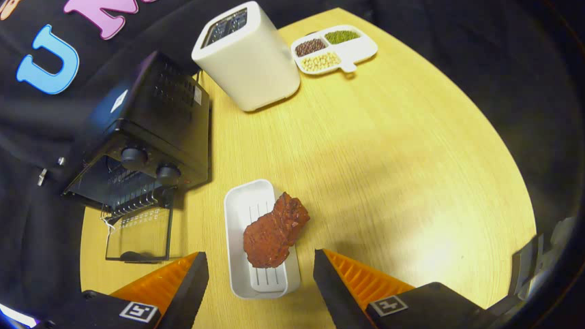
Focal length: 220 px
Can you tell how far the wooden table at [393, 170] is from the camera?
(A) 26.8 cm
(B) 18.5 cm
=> (A)
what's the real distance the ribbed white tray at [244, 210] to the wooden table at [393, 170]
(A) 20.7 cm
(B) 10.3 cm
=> (A)
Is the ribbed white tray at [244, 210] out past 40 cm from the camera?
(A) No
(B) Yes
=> (A)
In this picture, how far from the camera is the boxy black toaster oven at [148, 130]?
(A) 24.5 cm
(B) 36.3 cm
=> (A)
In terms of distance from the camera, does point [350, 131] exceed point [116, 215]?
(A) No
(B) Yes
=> (A)
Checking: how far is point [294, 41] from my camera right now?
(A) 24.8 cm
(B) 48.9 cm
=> (B)
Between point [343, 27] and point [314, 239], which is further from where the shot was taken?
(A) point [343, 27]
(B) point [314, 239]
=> (A)
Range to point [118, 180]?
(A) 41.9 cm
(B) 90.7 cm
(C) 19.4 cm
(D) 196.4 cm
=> (A)
